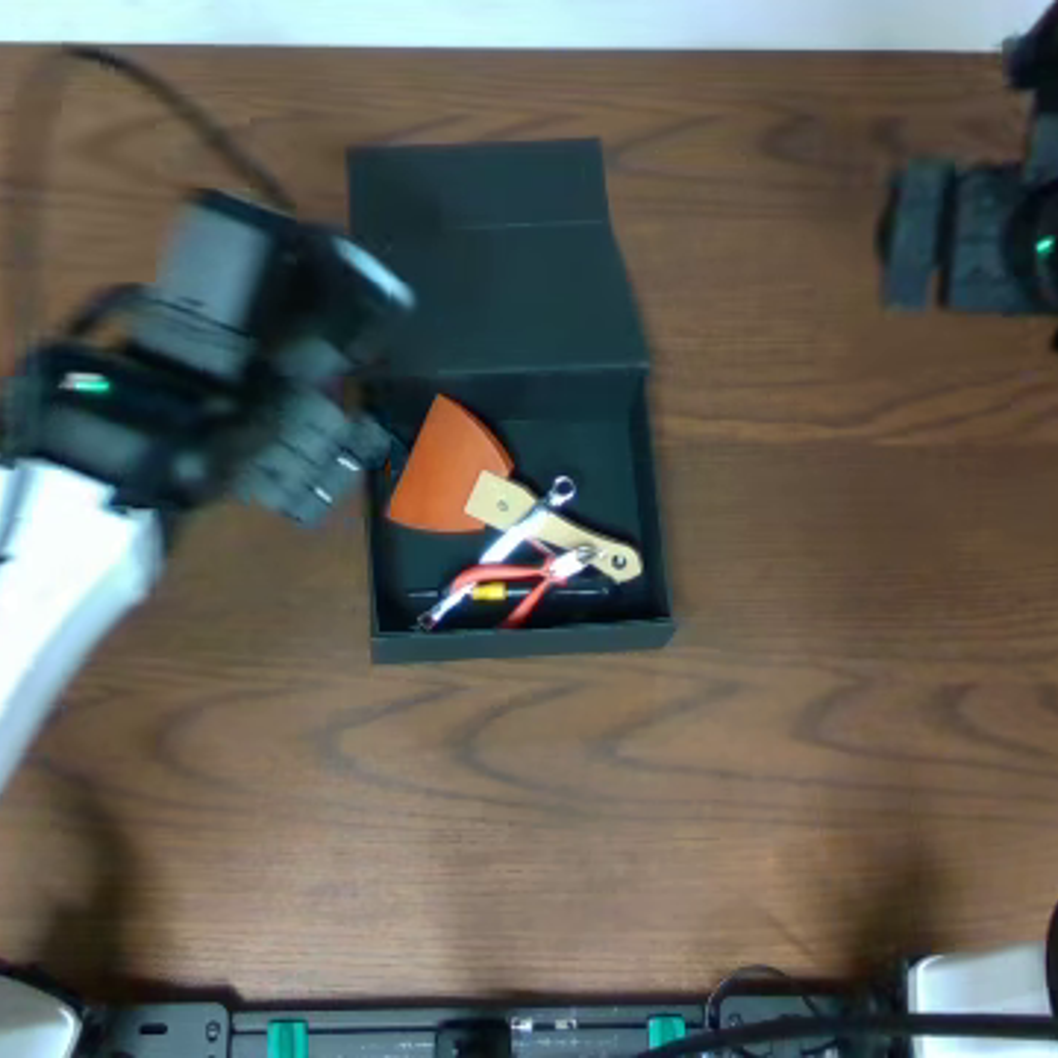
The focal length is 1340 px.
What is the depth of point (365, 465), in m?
0.69
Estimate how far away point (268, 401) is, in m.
0.61
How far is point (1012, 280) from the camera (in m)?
0.60
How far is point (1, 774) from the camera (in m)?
0.46
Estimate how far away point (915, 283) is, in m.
0.63
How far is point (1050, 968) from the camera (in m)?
0.51
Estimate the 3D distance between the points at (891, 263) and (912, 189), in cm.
3.4
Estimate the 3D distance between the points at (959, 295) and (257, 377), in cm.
32.2
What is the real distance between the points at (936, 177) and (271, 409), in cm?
32.2
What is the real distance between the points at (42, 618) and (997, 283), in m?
0.44
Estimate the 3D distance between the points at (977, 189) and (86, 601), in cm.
42.2
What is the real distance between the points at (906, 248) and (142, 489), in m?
0.37
